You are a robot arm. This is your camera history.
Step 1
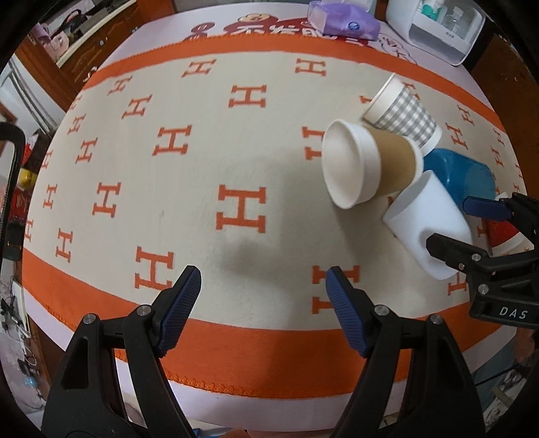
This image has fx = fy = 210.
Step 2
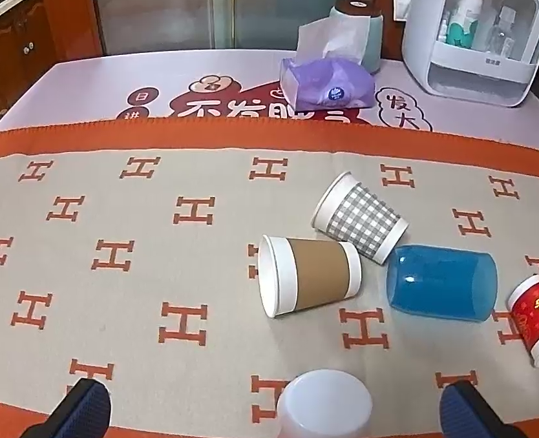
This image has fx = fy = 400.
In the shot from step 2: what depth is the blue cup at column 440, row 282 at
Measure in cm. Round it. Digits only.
34
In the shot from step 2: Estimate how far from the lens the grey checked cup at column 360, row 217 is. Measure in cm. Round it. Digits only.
39
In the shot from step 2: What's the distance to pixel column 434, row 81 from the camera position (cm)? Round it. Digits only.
69
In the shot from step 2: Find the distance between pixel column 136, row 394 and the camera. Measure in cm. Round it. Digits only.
31
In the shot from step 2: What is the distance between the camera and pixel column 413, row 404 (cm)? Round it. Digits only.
31
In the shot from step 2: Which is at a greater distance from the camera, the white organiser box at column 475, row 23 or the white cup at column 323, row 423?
white organiser box
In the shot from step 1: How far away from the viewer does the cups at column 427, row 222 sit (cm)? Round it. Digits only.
13
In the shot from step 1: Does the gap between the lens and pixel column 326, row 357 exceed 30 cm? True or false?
False.
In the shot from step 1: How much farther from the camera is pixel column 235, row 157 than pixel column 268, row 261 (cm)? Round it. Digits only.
3
